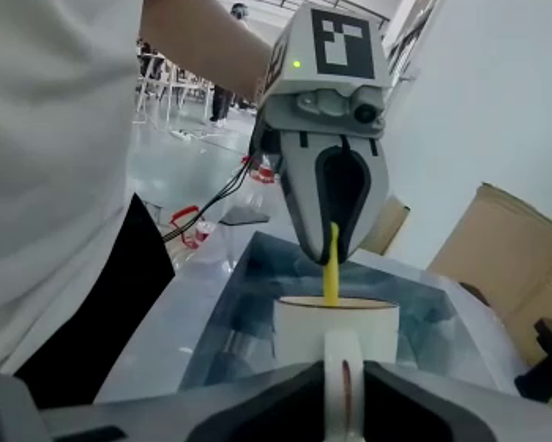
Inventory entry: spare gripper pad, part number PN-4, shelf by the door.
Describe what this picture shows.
A gripper holds a thin yellow item at a white mug in front of a grey-blue bin, with a person in a white top at the left and cardboard at the right.
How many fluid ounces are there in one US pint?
There are 16 US fluid ounces in one US pint.
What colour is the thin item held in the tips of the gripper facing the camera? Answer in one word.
Yellow
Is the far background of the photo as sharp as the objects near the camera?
No, the far background looks blurrier and less detailed than the nearby objects.
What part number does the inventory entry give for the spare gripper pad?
The part number given is PN-4.
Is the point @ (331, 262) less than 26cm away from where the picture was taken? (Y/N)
Y
